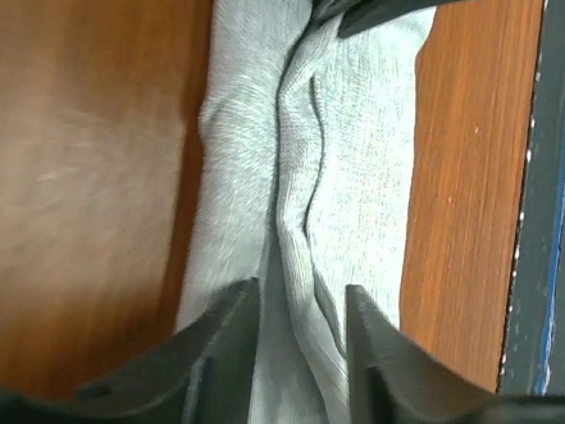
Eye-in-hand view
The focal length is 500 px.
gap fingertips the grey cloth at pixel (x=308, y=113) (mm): 61
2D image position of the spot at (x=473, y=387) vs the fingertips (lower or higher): lower
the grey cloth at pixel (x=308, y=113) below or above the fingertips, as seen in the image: above
